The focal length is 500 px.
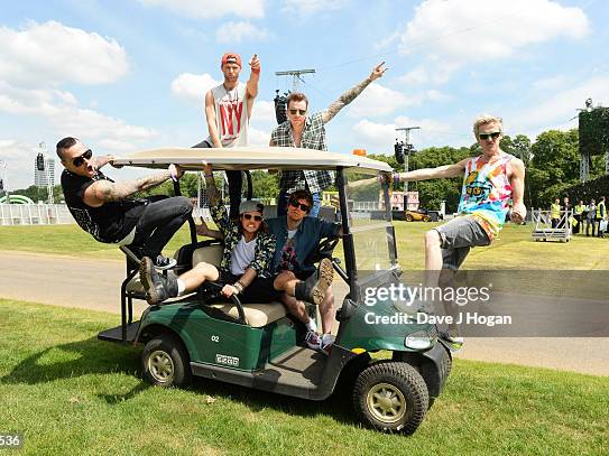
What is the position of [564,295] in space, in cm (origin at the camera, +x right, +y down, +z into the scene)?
(438, 113, 860)

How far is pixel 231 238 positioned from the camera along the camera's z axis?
4.37 meters

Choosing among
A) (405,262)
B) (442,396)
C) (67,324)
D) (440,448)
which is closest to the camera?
(440,448)

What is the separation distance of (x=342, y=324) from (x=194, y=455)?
1.25 meters

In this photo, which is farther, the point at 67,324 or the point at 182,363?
the point at 67,324

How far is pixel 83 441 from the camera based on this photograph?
3187 mm

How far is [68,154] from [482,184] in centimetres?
304

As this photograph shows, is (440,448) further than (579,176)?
No

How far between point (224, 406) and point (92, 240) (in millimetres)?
18281

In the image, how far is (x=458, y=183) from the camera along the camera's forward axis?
58.7 meters

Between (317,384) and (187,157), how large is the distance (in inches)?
75.3

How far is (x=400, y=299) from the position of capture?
347cm

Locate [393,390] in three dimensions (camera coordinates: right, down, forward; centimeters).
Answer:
(58, 107, 332)

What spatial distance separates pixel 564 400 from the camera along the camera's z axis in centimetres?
383

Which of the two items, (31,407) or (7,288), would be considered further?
(7,288)

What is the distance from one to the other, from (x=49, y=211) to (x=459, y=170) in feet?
142

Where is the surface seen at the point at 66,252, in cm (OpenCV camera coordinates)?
(-739, 77, 1538)

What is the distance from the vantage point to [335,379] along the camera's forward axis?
11.2 ft

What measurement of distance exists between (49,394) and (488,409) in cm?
336

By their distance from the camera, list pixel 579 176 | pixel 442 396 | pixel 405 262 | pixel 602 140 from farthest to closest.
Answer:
1. pixel 579 176
2. pixel 602 140
3. pixel 405 262
4. pixel 442 396

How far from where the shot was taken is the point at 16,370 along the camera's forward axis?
4.45 m

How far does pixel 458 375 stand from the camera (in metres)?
4.34

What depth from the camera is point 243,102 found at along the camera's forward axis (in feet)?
16.3
